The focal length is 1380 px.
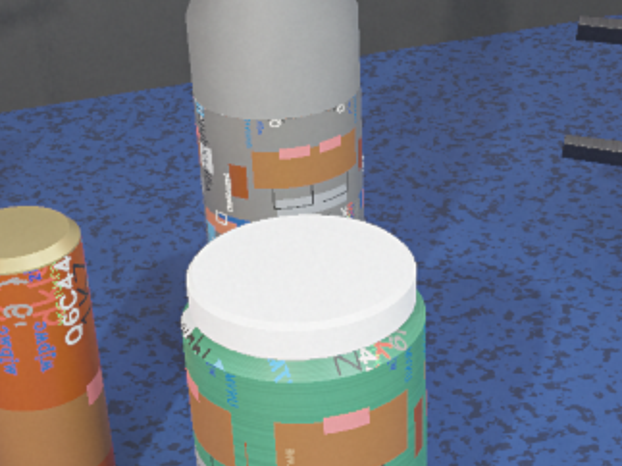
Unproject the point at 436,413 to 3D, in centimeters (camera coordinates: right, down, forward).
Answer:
(6.0, 8.6, 65.4)

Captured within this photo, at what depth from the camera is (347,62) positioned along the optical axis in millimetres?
602

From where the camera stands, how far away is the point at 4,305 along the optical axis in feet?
1.754

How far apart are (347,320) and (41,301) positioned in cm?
14.5

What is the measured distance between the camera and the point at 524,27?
1108 mm

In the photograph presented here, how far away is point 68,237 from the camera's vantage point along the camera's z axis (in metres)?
0.545

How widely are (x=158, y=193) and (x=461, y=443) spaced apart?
321mm

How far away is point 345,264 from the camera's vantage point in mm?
484

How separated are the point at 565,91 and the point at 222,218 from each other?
0.436m

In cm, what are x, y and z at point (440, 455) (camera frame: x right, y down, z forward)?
(5.9, 10.2, 62.5)

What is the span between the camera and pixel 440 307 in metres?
0.740

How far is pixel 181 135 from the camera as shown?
95.7cm

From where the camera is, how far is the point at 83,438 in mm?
575

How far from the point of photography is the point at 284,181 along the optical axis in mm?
609

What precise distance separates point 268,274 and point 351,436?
0.063 m

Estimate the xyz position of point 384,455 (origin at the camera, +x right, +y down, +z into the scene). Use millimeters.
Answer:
(26, 78, 481)
